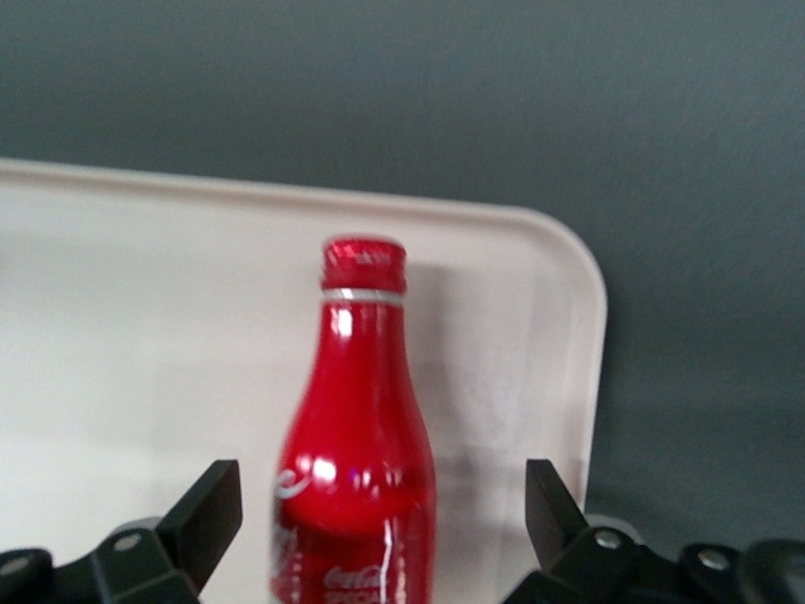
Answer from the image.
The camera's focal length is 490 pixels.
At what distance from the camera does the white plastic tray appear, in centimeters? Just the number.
20.6
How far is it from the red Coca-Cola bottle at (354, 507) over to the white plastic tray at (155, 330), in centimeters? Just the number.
12.4
